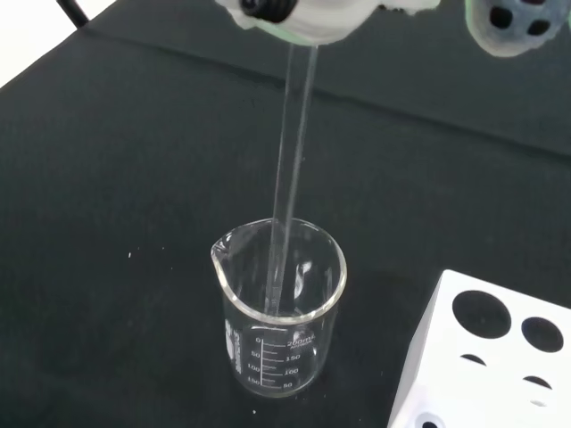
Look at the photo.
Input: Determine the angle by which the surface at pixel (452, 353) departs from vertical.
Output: 85°
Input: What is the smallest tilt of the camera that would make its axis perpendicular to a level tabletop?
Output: 41°
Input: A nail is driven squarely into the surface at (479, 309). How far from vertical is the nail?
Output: 79°
